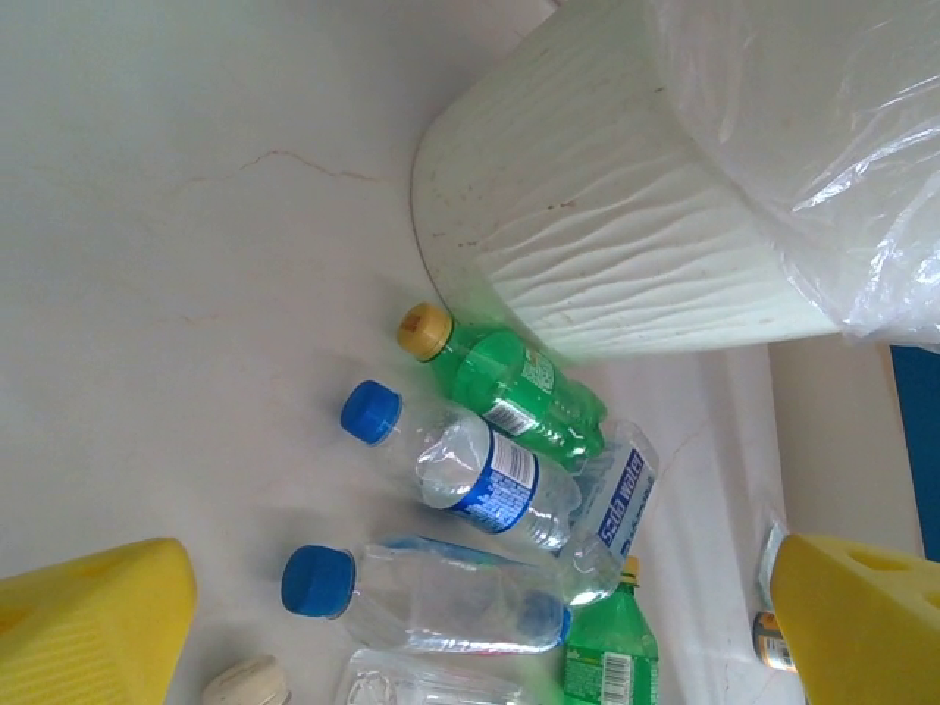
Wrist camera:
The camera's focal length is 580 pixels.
Please indicate whether the green bottle at (514, 382) is to the left or right of the robot's gripper in the image.
right

Is the Euclidean distance from the gripper fingertips to the blue-capped bottles at (470, 470) greater than 0.4 metres? Write 1 for yes and 0 for no.
0

